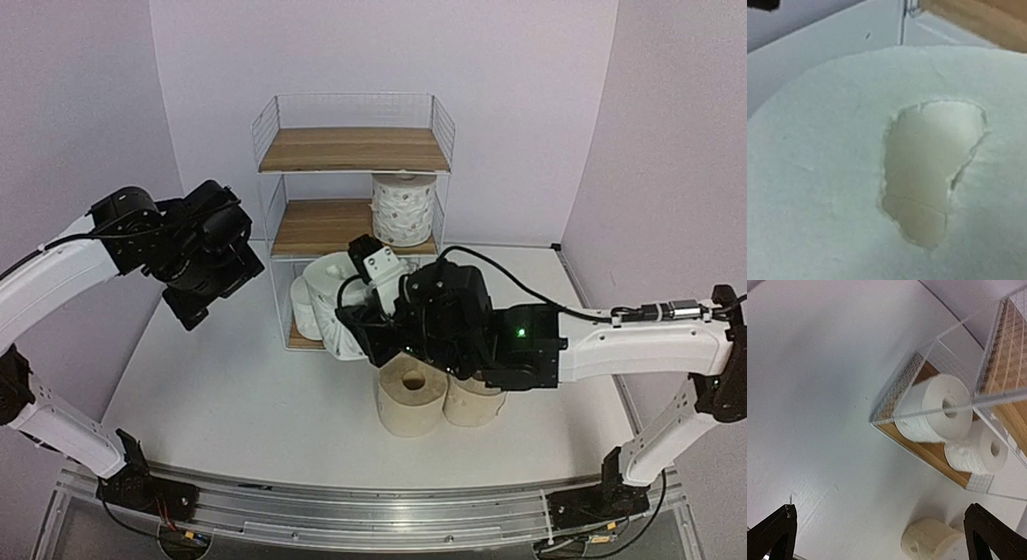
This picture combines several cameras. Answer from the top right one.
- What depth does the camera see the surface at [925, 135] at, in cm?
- 9.7cm
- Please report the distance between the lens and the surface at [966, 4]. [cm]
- 26.3cm
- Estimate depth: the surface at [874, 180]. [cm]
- 8.4cm
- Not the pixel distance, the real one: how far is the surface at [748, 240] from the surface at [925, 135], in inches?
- 1.7in
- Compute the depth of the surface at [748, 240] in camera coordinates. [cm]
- 7.4cm
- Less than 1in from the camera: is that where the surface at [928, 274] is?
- Nope
